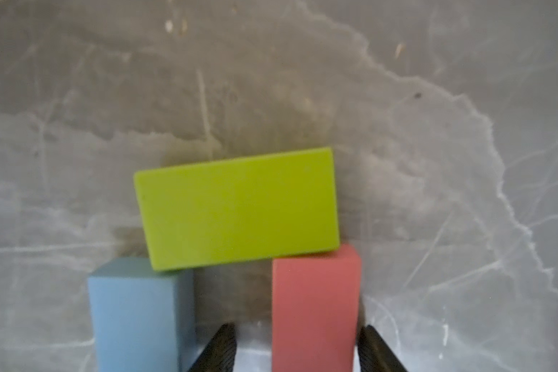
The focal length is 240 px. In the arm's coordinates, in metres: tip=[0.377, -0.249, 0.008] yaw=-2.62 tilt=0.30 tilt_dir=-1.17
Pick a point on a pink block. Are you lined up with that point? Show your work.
Pink block: pixel (314, 322)
Going straight down, the gripper lands at: (293, 339)
Error right in the picture ≈ 0.007 m
Error up in the picture ≈ 0.016 m
Picture right, in the arm's axes = (cos(yaw), sin(yaw)) = (cos(-2.62), sin(-2.62)) = (-0.867, -0.498)
Picture up, in the arm's axes = (-sin(yaw), cos(yaw)) = (0.498, -0.867)
Move = error right · picture right + error up · picture up = 0.007 · (-0.867, -0.498) + 0.016 · (0.498, -0.867) = (0.002, -0.017) m
New position = tip + move = (0.377, -0.249) + (0.002, -0.017) = (0.379, -0.266) m
Length of the move = √(0.002² + (-0.017)²) = 0.017 m
Lined up (within 0.02 m)? 0.017 < 0.02, so yes
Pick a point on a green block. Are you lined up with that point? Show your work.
Green block: pixel (238, 207)
Going straight down, the gripper lands at: (293, 339)
Error right in the picture ≈ -0.017 m
Error up in the picture ≈ 0.053 m
Picture right, in the arm's axes = (cos(yaw), sin(yaw)) = (cos(-2.62), sin(-2.62)) = (-0.867, -0.498)
Picture up, in the arm's axes = (-sin(yaw), cos(yaw)) = (0.498, -0.867)
Move = error right · picture right + error up · picture up = -0.017 · (-0.867, -0.498) + 0.053 · (0.498, -0.867) = (0.041, -0.037) m
New position = tip + move = (0.377, -0.249) + (0.041, -0.037) = (0.418, -0.286) m
Length of the move = √(0.041² + (-0.037)²) = 0.055 m
Lined up (within 0.02 m)? 0.055 ≥ 0.02, so no
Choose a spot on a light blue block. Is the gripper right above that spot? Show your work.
Light blue block: pixel (137, 329)
Going straight down, the gripper lands at: (293, 339)
Error right in the picture ≈ -0.053 m
Error up in the picture ≈ 0.013 m
Picture right, in the arm's axes = (cos(yaw), sin(yaw)) = (cos(-2.62), sin(-2.62)) = (-0.867, -0.498)
Picture up, in the arm's axes = (-sin(yaw), cos(yaw)) = (0.498, -0.867)
Move = error right · picture right + error up · picture up = -0.053 · (-0.867, -0.498) + 0.013 · (0.498, -0.867) = (0.052, 0.015) m
New position = tip + move = (0.377, -0.249) + (0.052, 0.015) = (0.429, -0.234) m
Length of the move = √(0.052² + 0.015²) = 0.054 m
Lined up (within 0.02 m)? 0.054 ≥ 0.02, so no
